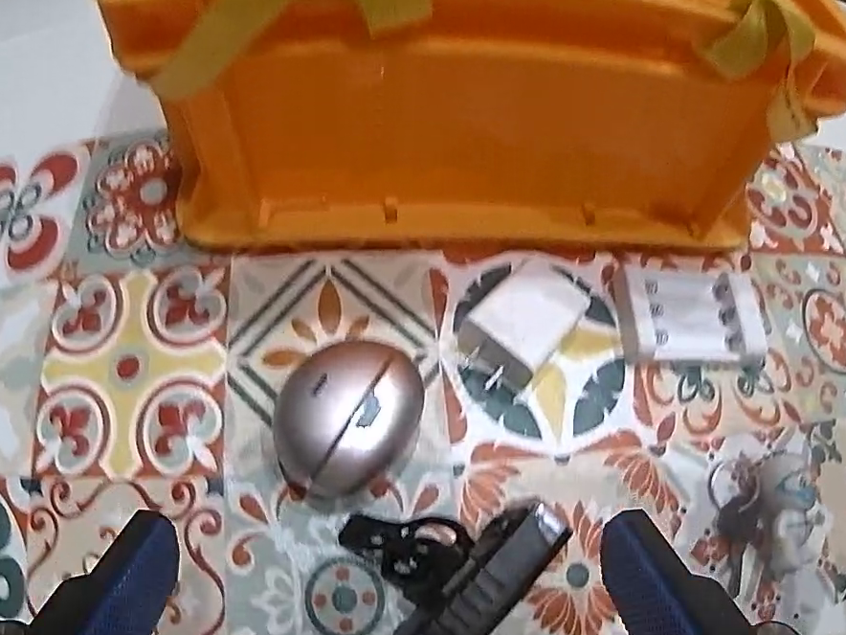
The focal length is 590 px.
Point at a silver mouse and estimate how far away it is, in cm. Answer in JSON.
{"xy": [350, 404], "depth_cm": 20.9}
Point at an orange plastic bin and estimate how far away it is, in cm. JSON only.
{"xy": [552, 106], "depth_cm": 19.8}
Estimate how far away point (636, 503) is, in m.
0.226
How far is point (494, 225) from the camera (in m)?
0.260
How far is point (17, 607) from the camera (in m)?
0.198
